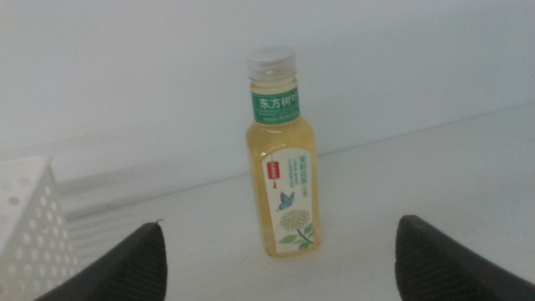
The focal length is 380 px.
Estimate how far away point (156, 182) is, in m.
0.509
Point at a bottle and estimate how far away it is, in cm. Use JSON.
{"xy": [283, 168], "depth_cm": 33.6}
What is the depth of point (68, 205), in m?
0.488
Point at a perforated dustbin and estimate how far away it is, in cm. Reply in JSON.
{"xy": [25, 226], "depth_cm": 28.4}
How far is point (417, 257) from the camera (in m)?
0.103
